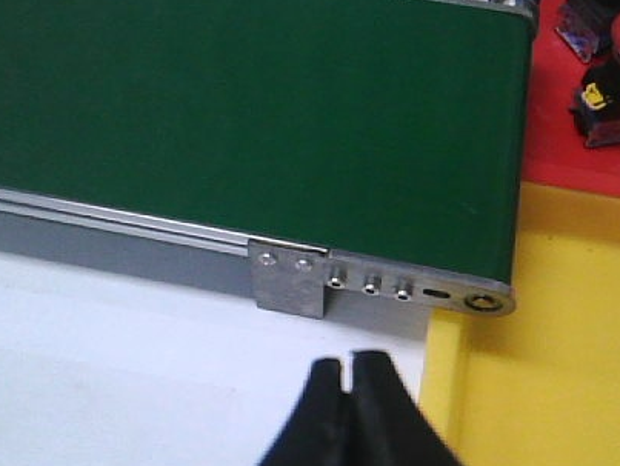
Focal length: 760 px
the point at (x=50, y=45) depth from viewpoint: 0.36 m
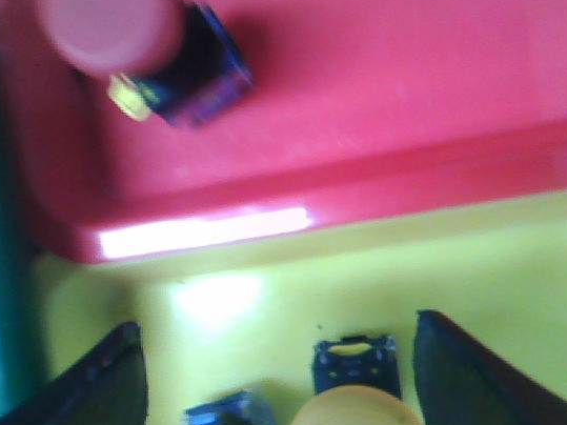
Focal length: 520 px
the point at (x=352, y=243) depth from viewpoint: 0.20 m
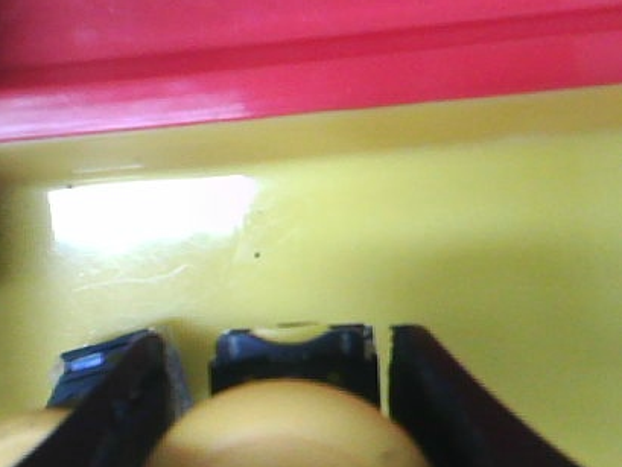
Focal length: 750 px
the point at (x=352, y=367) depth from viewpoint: 0.11 m
